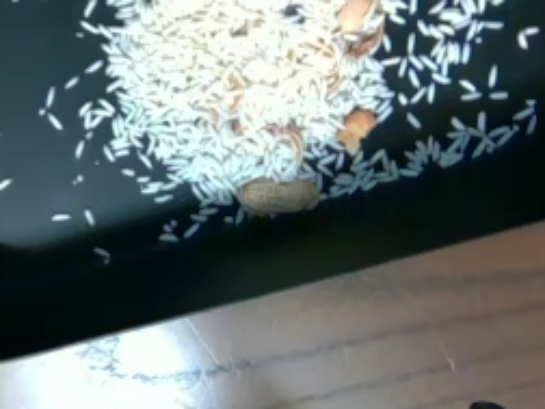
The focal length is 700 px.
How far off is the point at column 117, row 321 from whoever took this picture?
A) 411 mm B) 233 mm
B) 233 mm
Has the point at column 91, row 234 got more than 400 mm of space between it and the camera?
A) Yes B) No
B) No
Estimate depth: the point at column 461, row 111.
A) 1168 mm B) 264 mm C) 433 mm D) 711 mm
B) 264 mm
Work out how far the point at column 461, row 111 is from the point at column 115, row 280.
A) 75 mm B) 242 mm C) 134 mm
C) 134 mm
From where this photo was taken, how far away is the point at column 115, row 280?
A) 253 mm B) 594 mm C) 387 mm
A) 253 mm
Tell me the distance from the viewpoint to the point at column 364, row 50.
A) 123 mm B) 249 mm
B) 249 mm
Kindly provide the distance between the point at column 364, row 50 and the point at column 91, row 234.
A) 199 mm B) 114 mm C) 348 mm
B) 114 mm
